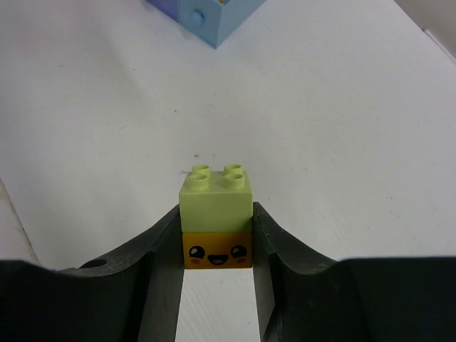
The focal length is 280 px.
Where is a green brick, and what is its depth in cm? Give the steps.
Position in the image: (216, 203)
Endpoints: (179, 199), (252, 198)
Apparent size = sqrt((252 - 179)**2 + (199 - 198)**2) = 73 px
Real size ~ 3.1 cm
Depth = focal length * real size / apparent size = 280 * 3.1 / 73 = 11.9 cm
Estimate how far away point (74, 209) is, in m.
0.315
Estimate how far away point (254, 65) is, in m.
0.422
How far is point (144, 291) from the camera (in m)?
0.073
